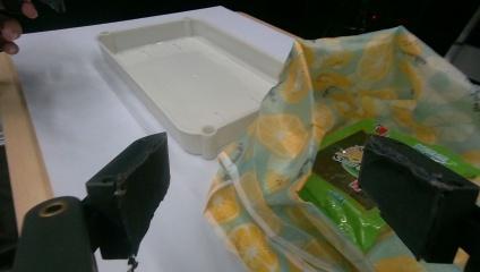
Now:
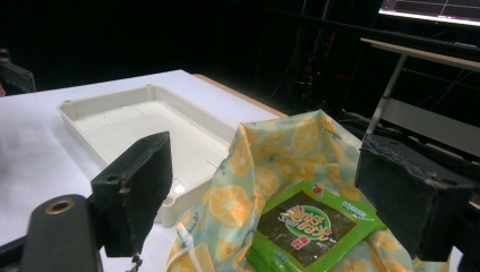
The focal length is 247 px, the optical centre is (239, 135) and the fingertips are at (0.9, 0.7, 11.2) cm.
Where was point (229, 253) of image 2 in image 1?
[280, 184]
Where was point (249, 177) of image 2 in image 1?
[306, 102]
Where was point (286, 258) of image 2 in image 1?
[345, 199]
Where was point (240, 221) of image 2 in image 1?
[293, 152]
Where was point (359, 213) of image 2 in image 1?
[438, 157]
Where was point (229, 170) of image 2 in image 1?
[280, 97]
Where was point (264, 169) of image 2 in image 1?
[317, 103]
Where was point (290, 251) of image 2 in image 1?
[348, 191]
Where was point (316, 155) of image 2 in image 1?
[384, 89]
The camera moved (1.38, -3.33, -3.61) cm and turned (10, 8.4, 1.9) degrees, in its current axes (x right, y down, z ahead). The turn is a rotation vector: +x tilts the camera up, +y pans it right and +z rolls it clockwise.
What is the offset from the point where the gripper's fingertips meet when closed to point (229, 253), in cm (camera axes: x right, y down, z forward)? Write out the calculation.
Match in image 1: (280, 184)
Lens distortion: small
Corrected for the turn = (280, 184) rotated by (-10, -8.4, -1.9) degrees = (247, 229)
Shift in y = 229 - 253 = -24 px
Pixels from centre = 229 - 135 = 94 px
Depth = (focal length * move down - pixels from centre * move ahead) / shift = (247 * (-3.33) - 94 * (-3.61)) / (-24) = (-822.51 - (-339.34)) / (-24) = -483.17 / (-24) = 20.1 cm
Right of the camera = (x - centre x) * depth / focal length = (229 - 239) * 20.1 / 247 = -0.8 cm
Down from the camera = (y - centre y) * depth / focal length = (253 - 135) * 20.1 / 247 = 9.6 cm
From the fingertips = (right, down, depth) - fingertips = (-0.8, 9.6, 20.1) - (0.9, 0.7, 11.2) = (-1.7, 8.9, 8.9) cm
Between the fingers? no
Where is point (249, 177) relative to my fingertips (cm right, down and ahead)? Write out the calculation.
Match in image 1: (306, 102)
Lens distortion: small
Corrected for the turn = (306, 102) rotated by (-10, -8.4, -1.9) degrees = (268, 144)
Shift in y = 144 - 177 = -33 px
Pixels from centre = 144 - 135 = 9 px
Depth = (focal length * move down - pixels from centre * move ahead) / shift = (247 * (-3.33) - 9 * (-3.61)) / (-33) = (-822.51 - (-32.49)) / (-33) = -790.02 / (-33) = 23.9 cm
Right of the camera = (x - centre x) * depth / focal length = (249 - 239) * 23.9 / 247 = 1.0 cm
Down from the camera = (y - centre y) * depth / focal length = (177 - 135) * 23.9 / 247 = 4.1 cm
From the fingertips = (right, down, depth) - fingertips = (1.0, 4.1, 23.9) - (0.9, 0.7, 11.2) = (0.1, 3.4, 12.7) cm
Between the fingers? no
